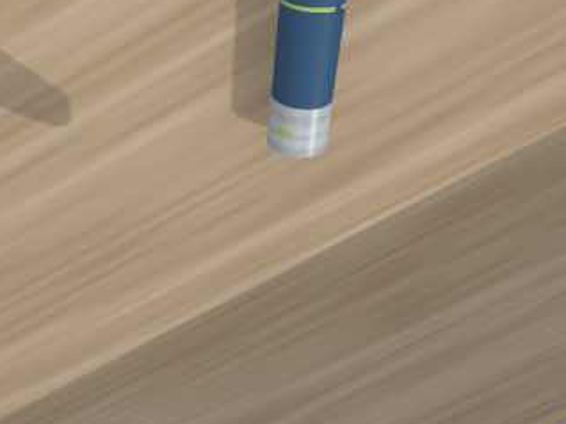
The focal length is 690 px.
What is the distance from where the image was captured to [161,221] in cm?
18.0

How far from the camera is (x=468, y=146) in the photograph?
0.192 metres

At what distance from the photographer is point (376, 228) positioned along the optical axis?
7.92 inches

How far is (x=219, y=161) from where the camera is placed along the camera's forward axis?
0.174 metres

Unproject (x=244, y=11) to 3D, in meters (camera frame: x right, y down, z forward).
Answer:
(-0.009, -0.045, 0.153)

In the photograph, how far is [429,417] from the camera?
0.264 metres

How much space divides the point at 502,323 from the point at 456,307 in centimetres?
2.2

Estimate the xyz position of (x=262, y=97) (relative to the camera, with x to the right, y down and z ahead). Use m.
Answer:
(-0.005, -0.028, 0.166)

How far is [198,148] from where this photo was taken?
17.0 cm

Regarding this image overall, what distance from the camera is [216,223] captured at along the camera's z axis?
185 mm

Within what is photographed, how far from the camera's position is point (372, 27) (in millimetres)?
164

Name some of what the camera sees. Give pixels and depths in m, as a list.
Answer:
- battery (308, 34): 0.145 m
